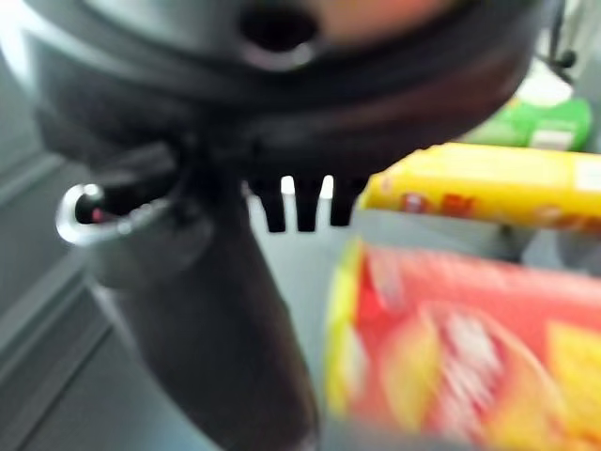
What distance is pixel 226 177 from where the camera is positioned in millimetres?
64

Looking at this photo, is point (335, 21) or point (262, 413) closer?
point (335, 21)

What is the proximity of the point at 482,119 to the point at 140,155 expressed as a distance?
0.234 ft

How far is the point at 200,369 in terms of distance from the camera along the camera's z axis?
0.078 meters

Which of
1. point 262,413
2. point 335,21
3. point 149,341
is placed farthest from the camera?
point 262,413

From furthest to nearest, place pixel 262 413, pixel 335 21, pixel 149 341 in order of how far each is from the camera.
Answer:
pixel 262 413
pixel 149 341
pixel 335 21

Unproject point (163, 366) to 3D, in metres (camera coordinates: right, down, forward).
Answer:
(-0.037, 0.035, 0.077)

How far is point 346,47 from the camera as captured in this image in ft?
0.157

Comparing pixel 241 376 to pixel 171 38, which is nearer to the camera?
pixel 171 38

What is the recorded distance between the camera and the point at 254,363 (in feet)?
0.280

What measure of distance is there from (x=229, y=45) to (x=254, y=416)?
10.6 centimetres

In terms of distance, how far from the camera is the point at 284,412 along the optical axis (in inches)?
4.12

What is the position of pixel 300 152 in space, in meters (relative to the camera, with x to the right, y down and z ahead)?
(0.000, -0.017, 0.058)

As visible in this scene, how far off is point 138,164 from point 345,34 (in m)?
0.044

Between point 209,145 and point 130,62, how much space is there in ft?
0.057

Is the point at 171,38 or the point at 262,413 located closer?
the point at 171,38

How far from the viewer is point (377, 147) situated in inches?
2.37

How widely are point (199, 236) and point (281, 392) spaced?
0.221 ft

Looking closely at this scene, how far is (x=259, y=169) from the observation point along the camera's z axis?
0.062m

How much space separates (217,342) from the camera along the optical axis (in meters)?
0.075

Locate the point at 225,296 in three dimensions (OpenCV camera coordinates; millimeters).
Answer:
(-18, 15, 71)

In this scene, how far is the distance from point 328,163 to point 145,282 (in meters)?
0.048

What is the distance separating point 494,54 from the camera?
50 millimetres
